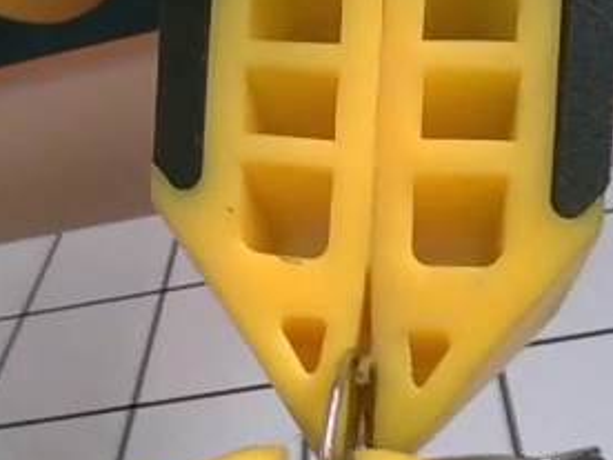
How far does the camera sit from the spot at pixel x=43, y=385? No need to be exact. ~527mm.
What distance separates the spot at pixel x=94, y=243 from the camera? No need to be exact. ~645mm.
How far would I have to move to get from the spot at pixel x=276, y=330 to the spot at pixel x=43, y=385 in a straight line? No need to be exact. ~460mm.
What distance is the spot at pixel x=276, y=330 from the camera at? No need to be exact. ~101mm.
